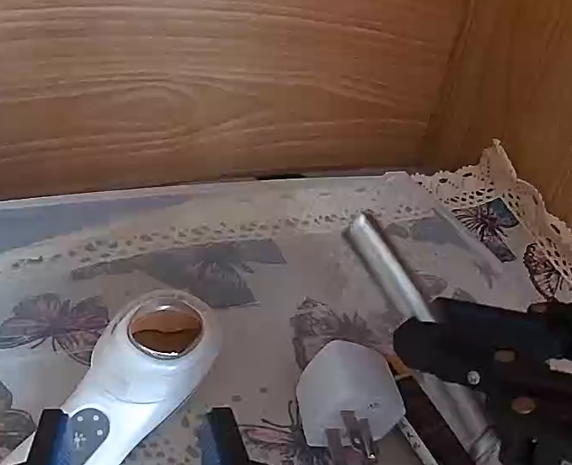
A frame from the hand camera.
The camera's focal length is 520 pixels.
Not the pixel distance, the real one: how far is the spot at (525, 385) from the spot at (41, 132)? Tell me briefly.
11.6 inches
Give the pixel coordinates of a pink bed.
This image doesn't seem to have a pink bed in it.
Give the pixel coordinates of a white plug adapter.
(350, 399)
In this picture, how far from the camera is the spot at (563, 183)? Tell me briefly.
It's 15.1 inches away.
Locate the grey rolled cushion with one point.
I can't answer that: there isn't a grey rolled cushion in the photo.
